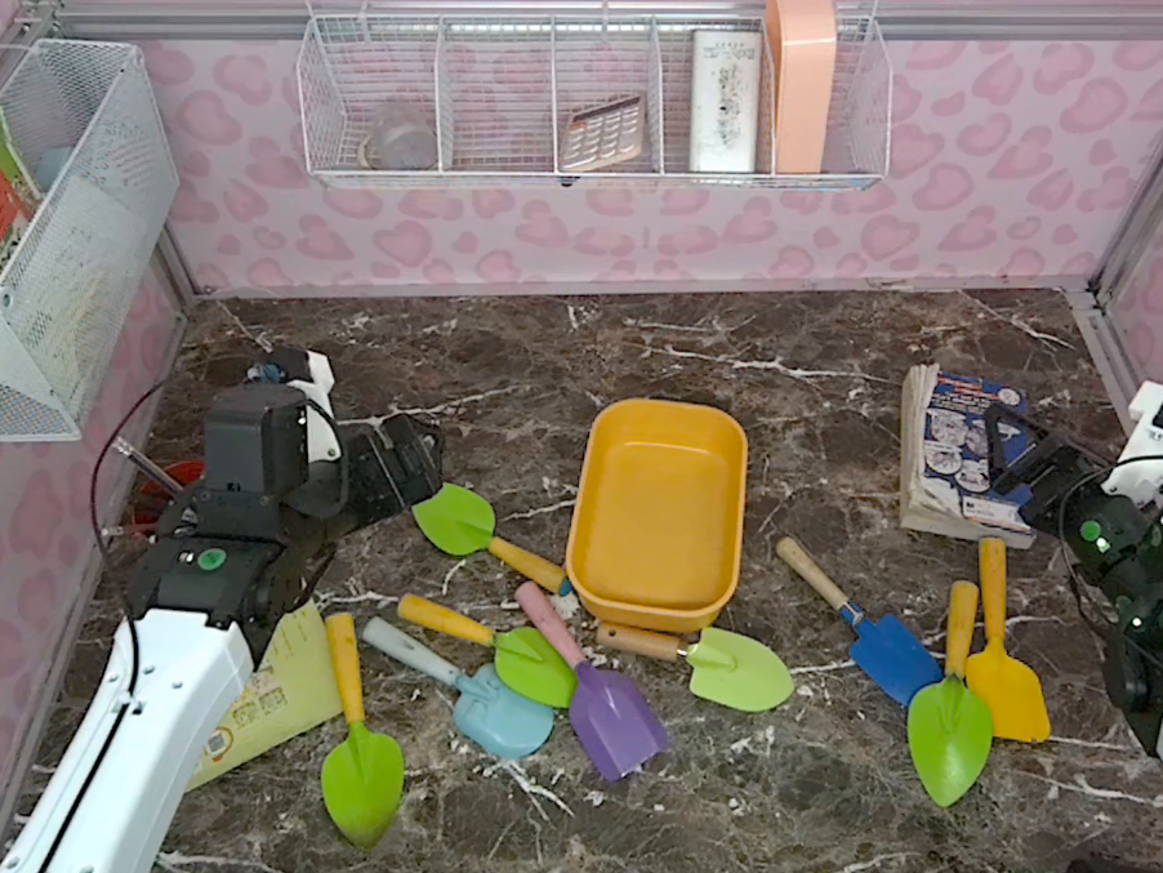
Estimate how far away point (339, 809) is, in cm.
83.9
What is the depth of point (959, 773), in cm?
84.8
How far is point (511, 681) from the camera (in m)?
0.88
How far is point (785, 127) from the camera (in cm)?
89.8
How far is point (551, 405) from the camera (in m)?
1.12
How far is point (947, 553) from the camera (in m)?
0.99
